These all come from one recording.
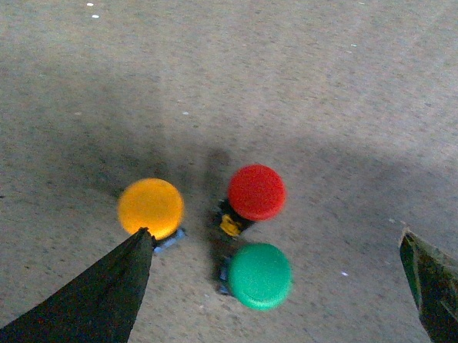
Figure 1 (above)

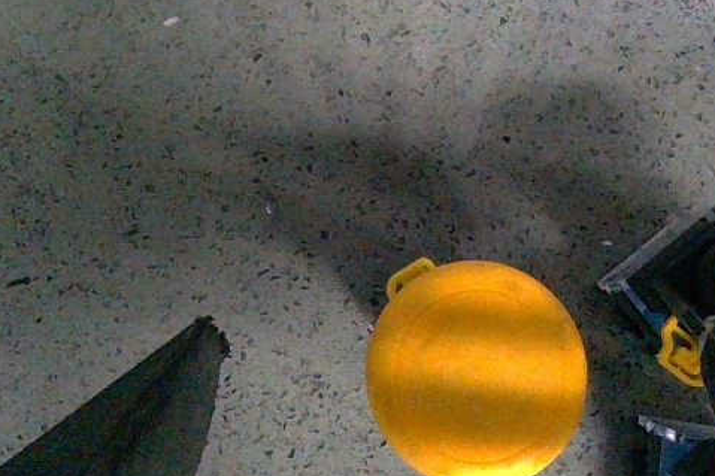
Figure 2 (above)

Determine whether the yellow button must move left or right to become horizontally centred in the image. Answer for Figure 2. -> left
